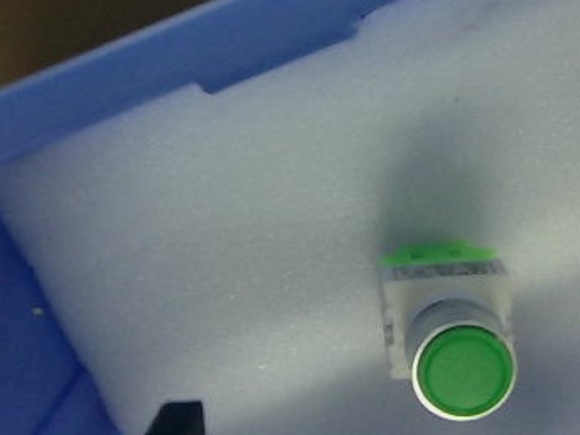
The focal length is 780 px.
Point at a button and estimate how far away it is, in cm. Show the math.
Position in the image: (461, 346)
Opposite edges: (413, 381), (514, 364)
Span in the image = sqrt((514 - 413)^2 + (381 - 364)^2) = 102 px
Real span ≈ 3.2 cm
Distance = focal length * real span / span in the image = 780 * 3.2 / 102 = 24.5 cm
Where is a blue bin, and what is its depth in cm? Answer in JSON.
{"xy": [257, 21], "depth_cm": 15.2}
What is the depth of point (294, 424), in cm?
30.6
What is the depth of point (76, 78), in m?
0.152
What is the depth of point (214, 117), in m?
0.283
